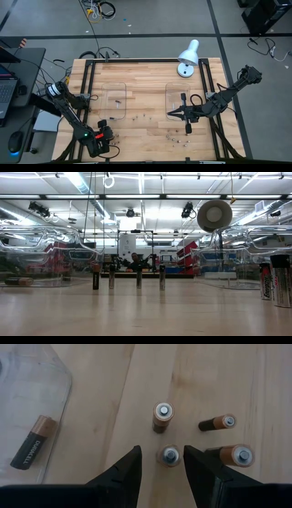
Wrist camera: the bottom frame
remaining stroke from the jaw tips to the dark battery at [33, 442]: 1.9 cm
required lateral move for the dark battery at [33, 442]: left
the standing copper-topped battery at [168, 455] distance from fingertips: 2.1 cm
